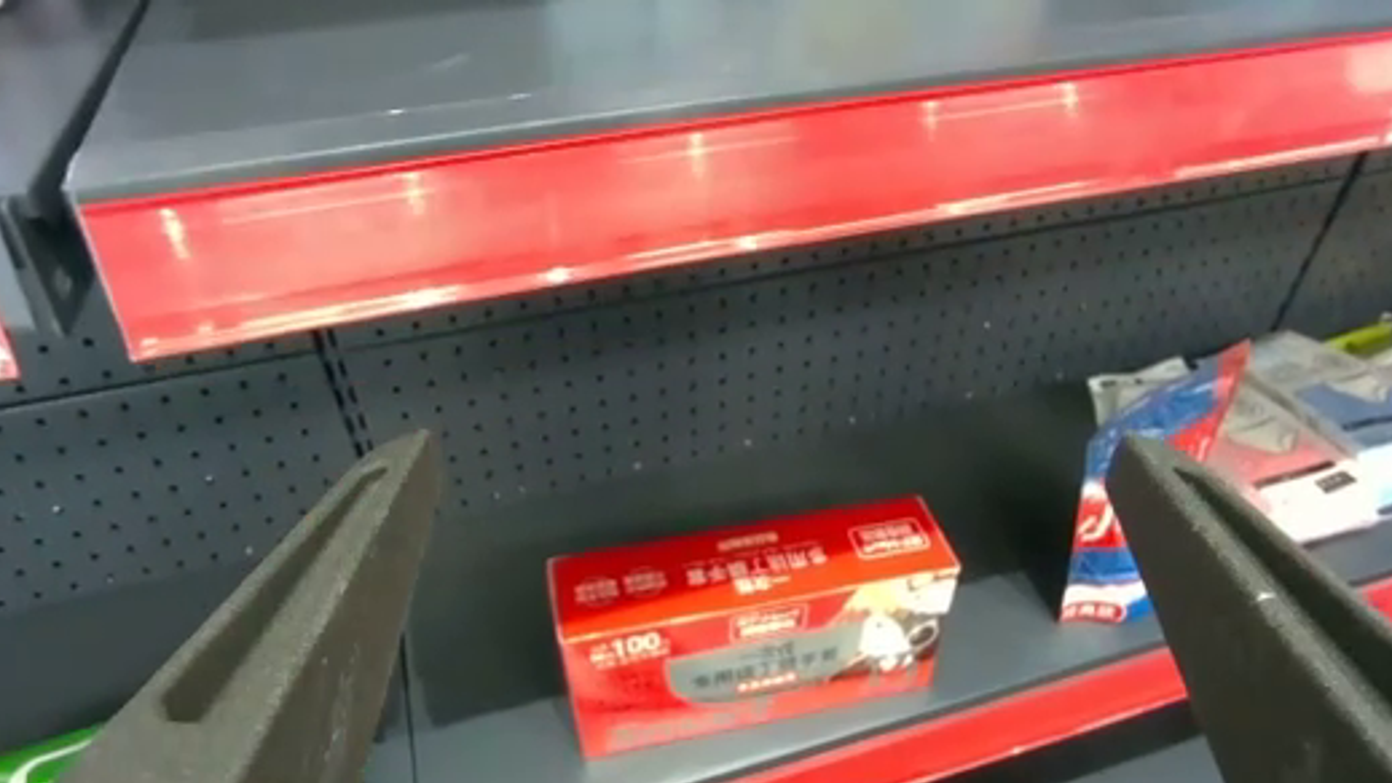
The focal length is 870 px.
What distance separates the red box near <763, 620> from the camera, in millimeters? About 510 mm.
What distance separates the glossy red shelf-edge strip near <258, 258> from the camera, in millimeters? About 237 mm.
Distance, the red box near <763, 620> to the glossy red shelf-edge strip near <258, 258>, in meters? They're about 0.343 m apart.
